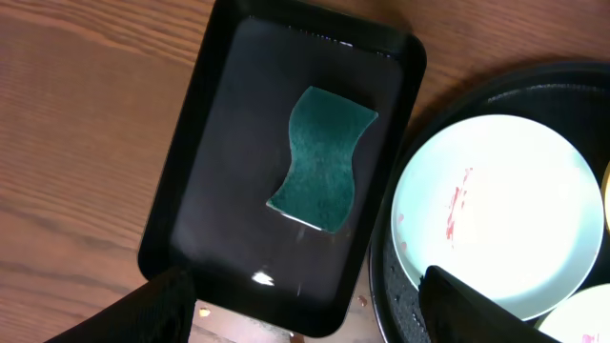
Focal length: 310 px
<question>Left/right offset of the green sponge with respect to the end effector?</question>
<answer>Looks like 1.4 centimetres to the right.</answer>
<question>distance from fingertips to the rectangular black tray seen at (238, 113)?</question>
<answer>It measures 23.5 centimetres.</answer>
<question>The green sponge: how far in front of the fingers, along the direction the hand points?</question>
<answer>17.7 centimetres from the fingertips.</answer>
